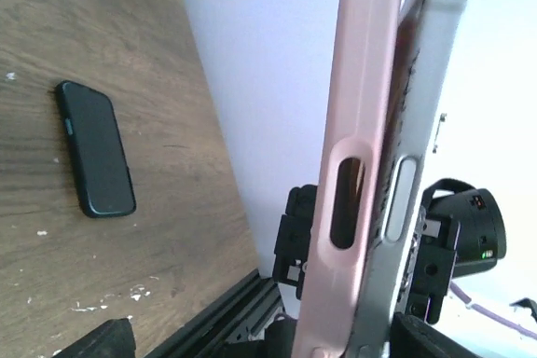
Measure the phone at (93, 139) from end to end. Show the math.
Real size ≈ 15.2 cm
Opposite edges: (81, 85), (111, 217)
Apparent size = sqrt((111 - 81)^2 + (217 - 85)^2) = 135 px
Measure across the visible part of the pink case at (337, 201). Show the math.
Real size ≈ 1.2 cm
Opposite edges: (316, 198), (372, 206)
Apparent size = sqrt((372 - 316)^2 + (206 - 198)^2) = 57 px
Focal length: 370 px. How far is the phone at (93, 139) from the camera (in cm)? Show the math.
Depth = focal length * real size / apparent size = 370 * 15.2 / 135 = 41.7 cm
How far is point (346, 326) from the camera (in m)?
0.083
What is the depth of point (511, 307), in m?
0.408
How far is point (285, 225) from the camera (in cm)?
23.4
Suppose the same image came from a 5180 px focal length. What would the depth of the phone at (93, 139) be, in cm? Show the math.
Depth = focal length * real size / apparent size = 5180 * 15.2 / 135 = 583.2 cm
